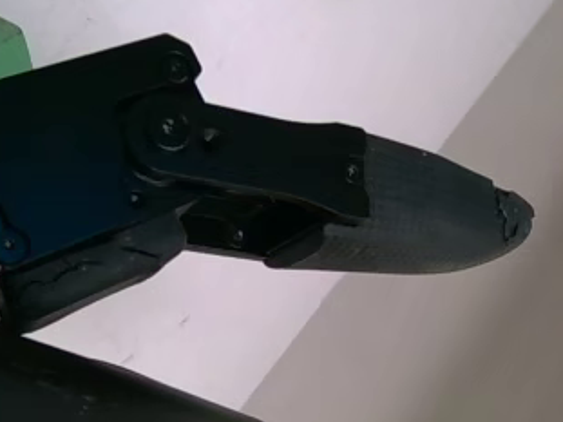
Operator: I want to know how far the surface at (448, 0) is from the camera. Answer in mm. Say it as you would aloud.
Robot: Six hundred thirty-two millimetres.
Operator: dist the surface at (185, 22) to the surface at (466, 8)? Answer in mm. Say it as you would aloud.
Robot: Three hundred ninety-four millimetres.
Operator: Depth comparison between the surface at (328, 4) and the surface at (129, 2): which is farther?
Robot: The surface at (328, 4).
Operator: Tell me the distance between the surface at (402, 390) and the surface at (129, 2). Answer in mm. Say it as you would aloud.
Robot: Five hundred ninety millimetres.
Operator: What's the z-distance of the surface at (324, 408) from the camera? Answer in mm. Say it as you would aloud.
Robot: Seven hundred thirty-four millimetres.
Operator: Next: depth of the surface at (402, 390) minus depth of the surface at (466, 8). Answer in mm. Say it as you would aloud.
Robot: One hundred sixteen millimetres.
